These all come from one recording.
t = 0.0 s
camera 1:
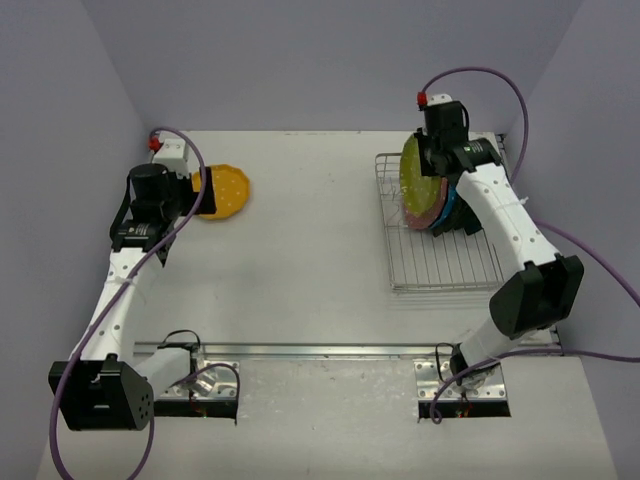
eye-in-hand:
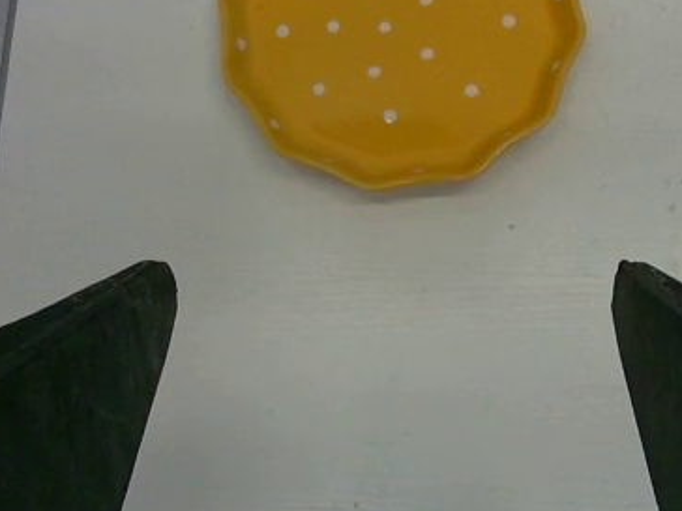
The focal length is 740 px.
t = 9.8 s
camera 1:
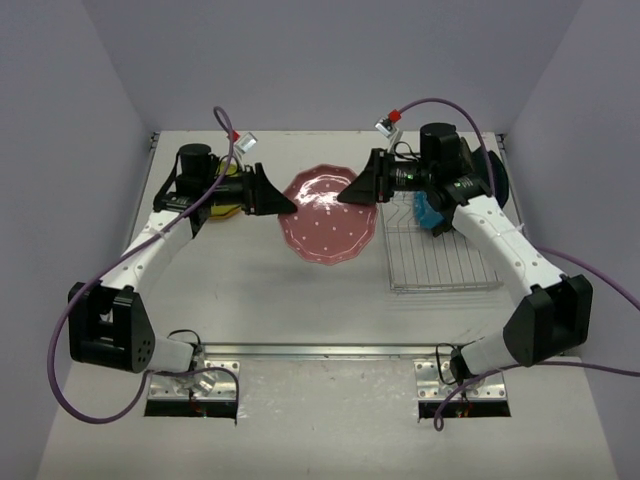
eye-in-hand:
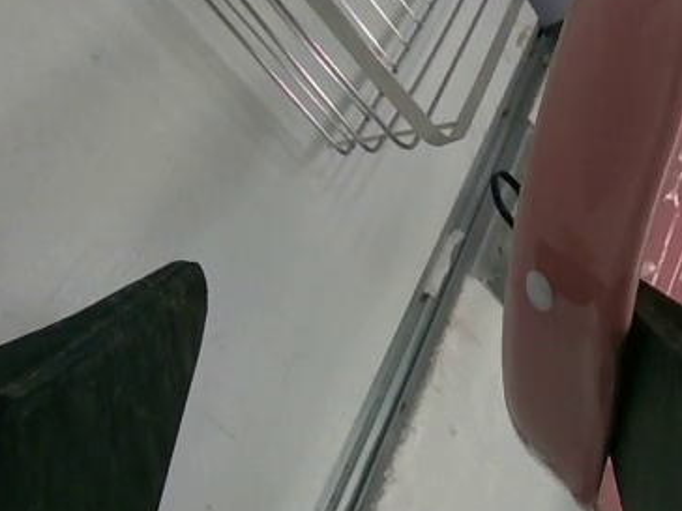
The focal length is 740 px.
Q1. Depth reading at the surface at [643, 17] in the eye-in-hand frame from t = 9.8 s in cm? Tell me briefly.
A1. I'd say 10.3cm.

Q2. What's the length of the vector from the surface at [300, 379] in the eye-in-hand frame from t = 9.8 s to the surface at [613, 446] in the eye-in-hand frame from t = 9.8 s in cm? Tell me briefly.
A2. About 34.2cm apart.

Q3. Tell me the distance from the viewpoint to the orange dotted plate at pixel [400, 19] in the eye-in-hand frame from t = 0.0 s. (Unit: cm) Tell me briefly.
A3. Close to 38.9cm.

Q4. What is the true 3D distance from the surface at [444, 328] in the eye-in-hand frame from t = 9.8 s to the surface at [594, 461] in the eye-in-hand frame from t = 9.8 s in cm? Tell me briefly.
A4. Roughly 42.6cm in a straight line.

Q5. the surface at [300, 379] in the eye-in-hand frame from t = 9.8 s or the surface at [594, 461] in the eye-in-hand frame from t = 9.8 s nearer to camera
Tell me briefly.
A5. The surface at [594, 461] in the eye-in-hand frame from t = 9.8 s is the nearer one.

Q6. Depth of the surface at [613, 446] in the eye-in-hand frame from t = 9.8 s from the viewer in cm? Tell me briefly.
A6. Estimated at 12.7cm.

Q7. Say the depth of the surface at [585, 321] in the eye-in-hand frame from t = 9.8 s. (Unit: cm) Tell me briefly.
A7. The camera is 11.7cm from the surface at [585, 321] in the eye-in-hand frame from t = 9.8 s.

